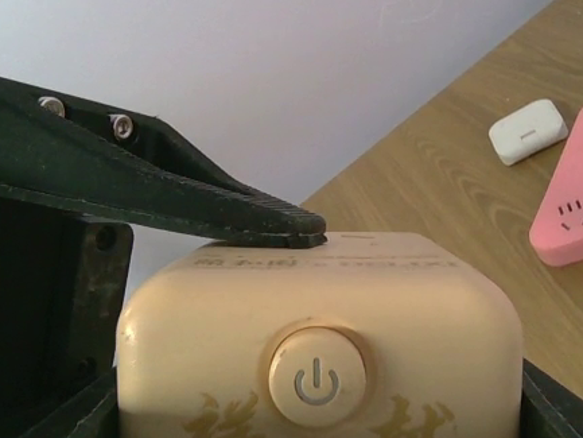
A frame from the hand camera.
I need to know which is nearer the camera, the spot at pixel 222,379 or the spot at pixel 512,74.
The spot at pixel 222,379
What is the true 3D distance from the spot at pixel 138,18 to the spot at pixel 576,233?
500 mm
What is the direct line distance between the spot at pixel 346,174 and the spot at pixel 55,28?
372 mm
